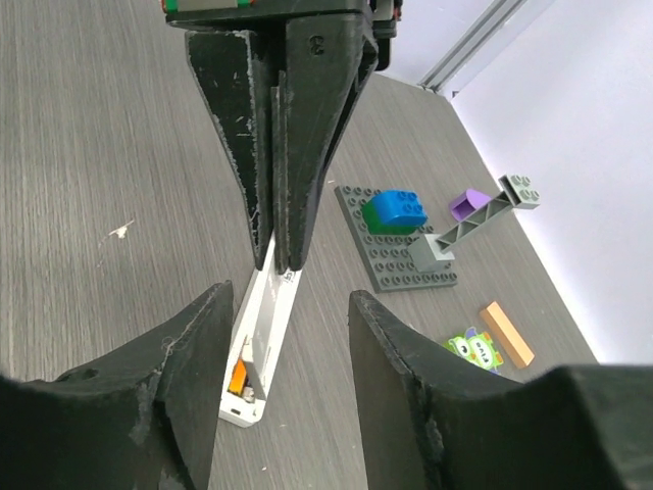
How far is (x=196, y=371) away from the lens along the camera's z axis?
0.10 metres

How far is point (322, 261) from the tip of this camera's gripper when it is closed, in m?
0.28

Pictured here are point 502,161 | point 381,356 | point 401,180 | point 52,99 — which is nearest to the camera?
point 381,356

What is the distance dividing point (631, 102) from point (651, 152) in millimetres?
76

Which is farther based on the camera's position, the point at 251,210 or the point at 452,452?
the point at 251,210

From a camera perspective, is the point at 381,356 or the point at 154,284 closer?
the point at 381,356

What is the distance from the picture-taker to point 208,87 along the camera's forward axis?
0.14 m

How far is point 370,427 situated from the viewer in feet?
0.34

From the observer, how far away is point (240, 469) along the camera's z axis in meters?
0.28

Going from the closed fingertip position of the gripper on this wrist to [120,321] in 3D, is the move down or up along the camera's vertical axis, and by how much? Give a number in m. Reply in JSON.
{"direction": "down", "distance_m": 0.034}

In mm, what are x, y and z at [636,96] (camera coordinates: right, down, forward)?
(420, -202, 624)

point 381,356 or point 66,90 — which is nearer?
point 381,356

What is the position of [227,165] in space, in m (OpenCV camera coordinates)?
(-0.097, -0.076, 0.420)

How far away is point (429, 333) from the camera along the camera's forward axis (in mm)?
459

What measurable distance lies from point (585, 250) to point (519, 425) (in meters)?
0.72

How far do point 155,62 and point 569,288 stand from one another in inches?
25.24

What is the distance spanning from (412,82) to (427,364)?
83.5 centimetres

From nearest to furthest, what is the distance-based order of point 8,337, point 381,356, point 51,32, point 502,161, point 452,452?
1. point 452,452
2. point 381,356
3. point 8,337
4. point 51,32
5. point 502,161

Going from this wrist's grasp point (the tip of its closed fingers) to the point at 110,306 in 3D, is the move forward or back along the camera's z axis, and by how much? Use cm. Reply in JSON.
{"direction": "forward", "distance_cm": 13.9}

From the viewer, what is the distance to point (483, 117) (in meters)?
0.80

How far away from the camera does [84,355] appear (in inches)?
10.37

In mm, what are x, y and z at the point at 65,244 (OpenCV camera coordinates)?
(-181, 0, 292)

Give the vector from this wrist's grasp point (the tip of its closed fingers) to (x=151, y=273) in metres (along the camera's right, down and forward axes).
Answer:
(-0.117, 0.003, 0.169)

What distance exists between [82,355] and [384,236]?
31.9cm

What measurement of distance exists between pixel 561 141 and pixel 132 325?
2.209 feet

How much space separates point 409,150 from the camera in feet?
2.11

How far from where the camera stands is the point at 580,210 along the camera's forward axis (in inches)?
26.67
